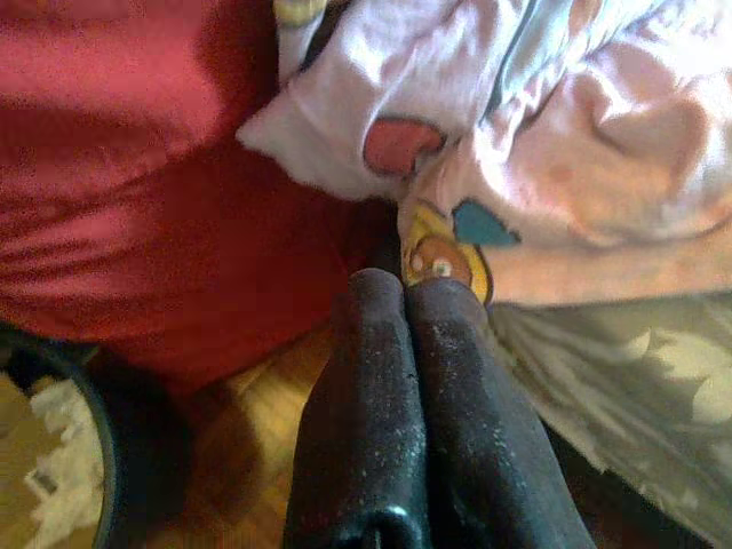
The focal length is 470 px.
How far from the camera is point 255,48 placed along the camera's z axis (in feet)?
0.905

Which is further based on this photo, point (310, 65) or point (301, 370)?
point (301, 370)

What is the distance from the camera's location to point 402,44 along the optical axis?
27.2 centimetres

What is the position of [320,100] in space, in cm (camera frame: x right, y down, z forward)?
(-2.8, -10.7, 28.1)

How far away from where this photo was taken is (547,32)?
0.939 ft

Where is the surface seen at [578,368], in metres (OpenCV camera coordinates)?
(0.172, 0.076, 0.372)

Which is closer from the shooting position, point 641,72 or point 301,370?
point 641,72

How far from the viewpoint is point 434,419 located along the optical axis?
0.060m

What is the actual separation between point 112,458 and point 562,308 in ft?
1.269

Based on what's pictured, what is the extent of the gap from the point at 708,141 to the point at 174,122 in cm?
29.0

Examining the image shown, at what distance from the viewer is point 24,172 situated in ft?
0.716

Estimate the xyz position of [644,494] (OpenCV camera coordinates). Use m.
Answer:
(0.274, 0.216, 0.449)

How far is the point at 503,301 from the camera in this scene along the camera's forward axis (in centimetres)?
32.0

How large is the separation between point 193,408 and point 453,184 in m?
0.574

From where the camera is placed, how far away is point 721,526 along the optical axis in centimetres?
39.6

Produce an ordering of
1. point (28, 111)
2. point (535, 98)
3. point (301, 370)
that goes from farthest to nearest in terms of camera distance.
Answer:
point (301, 370)
point (535, 98)
point (28, 111)

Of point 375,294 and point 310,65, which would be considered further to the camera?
point 310,65

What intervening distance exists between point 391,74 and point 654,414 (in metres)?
0.311

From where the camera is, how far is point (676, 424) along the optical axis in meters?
0.336

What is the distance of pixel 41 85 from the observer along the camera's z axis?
185 mm

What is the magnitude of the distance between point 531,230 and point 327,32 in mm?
174

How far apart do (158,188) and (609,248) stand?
0.968 feet

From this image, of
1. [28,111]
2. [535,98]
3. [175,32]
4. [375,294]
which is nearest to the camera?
[375,294]
